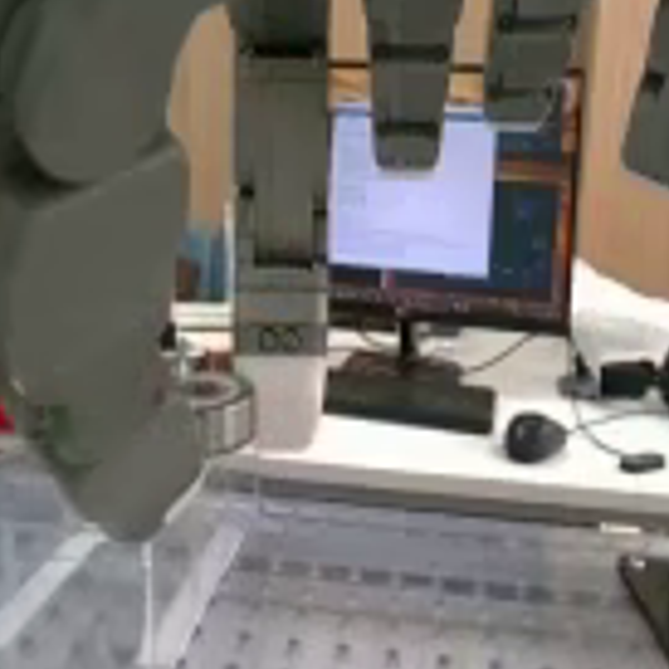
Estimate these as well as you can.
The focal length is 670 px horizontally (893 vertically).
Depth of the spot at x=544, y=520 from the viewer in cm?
It's roughly 75.7 centimeters from the lens.
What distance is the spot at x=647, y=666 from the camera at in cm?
31.4 centimeters.
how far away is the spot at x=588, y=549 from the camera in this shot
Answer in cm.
That's 42.5 centimeters.
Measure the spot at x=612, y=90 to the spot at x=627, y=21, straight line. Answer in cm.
It's about 18.1 centimeters.
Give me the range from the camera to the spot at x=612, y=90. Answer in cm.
Maybe 230.3 centimeters.
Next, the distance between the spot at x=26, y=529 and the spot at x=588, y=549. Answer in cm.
32.9 centimeters
